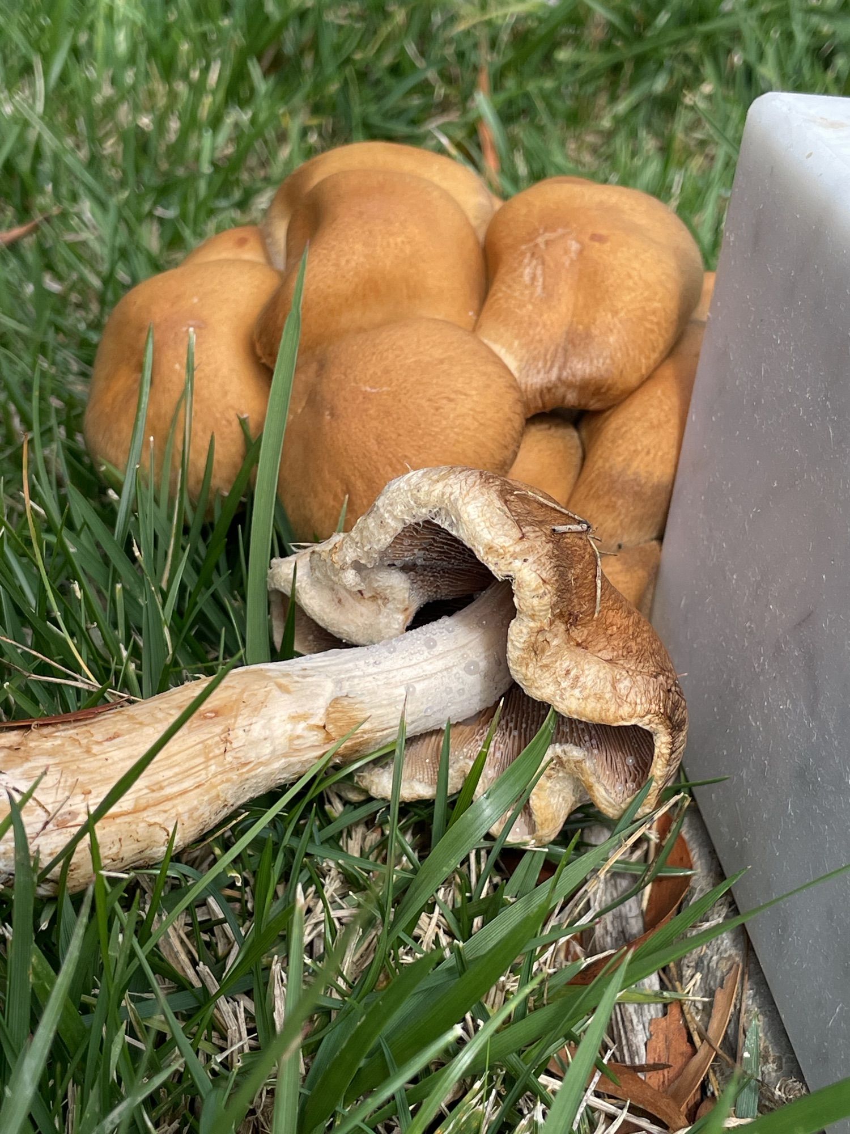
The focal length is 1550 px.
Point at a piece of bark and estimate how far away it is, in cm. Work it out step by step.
Location: (707, 1048)
Endpoints: (679, 1105), (740, 967)
Size in pixels = √((740 - 679)² + (1105 - 967)²) = 151 px
Physical size ≈ 3.9 cm
Distance = focal length × physical size / size in pixels = 1550 × 3.9 / 151 = 40.0 cm
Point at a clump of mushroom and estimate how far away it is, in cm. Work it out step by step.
Location: (434, 398)
Endpoints: (400, 148), (513, 834)
Size in pixels = √((513 - 400)² + (834 - 148)²) = 695 px
Physical size ≈ 19.7 cm
Distance = focal length × physical size / size in pixels = 1550 × 19.7 / 695 = 43.9 cm
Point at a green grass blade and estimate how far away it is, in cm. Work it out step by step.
Location: (268, 481)
Endpoints: (248, 661), (306, 253)
Size in pixels = √((306 - 248)² + (661 - 253)²) = 412 px
Physical size ≈ 11.0 cm
Distance = focal length × physical size / size in pixels = 1550 × 11.0 / 412 = 41.4 cm
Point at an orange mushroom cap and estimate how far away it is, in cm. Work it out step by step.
Location: (637, 450)
Endpoints: (600, 545), (712, 273)
Size in pixels = √((712 - 600)² + (545 - 273)²) = 294 px
Physical size ≈ 8.5 cm
Distance = focal length × physical size / size in pixels = 1550 × 8.5 / 294 = 44.8 cm
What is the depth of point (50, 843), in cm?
35.9
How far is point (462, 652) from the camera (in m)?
0.405
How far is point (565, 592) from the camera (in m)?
0.371
